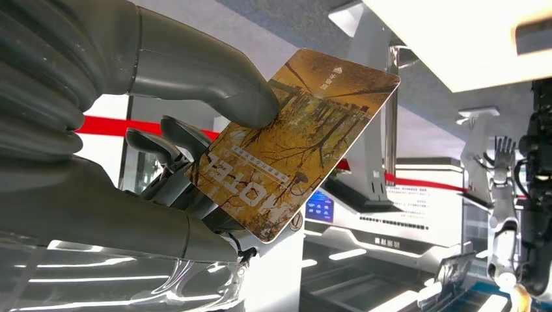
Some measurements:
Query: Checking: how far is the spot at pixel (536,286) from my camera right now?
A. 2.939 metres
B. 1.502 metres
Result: B.
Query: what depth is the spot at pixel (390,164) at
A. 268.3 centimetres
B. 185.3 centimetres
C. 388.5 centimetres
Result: B.
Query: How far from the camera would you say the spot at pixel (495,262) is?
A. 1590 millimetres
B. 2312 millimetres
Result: A.
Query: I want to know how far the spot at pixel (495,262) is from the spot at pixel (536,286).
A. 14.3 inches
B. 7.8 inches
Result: B.
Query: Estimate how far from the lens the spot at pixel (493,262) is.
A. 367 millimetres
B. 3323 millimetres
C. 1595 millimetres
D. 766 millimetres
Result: C.
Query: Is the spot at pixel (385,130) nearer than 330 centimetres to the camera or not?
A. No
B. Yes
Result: B.
